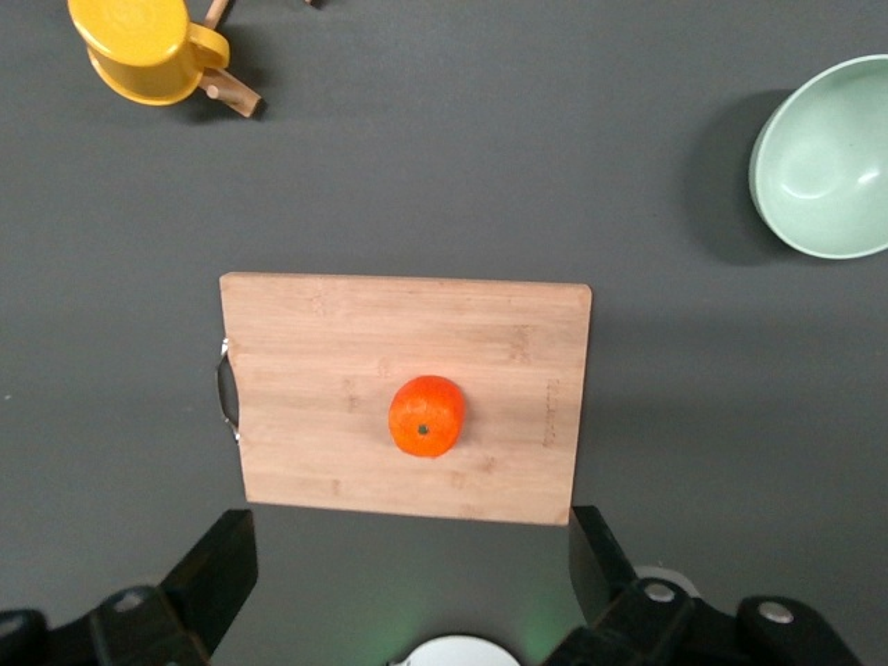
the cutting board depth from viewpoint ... 50 centimetres.
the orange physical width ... 6 centimetres.
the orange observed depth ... 45 centimetres.
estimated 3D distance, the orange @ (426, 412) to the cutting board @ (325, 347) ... 12 centimetres.
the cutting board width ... 33 centimetres.
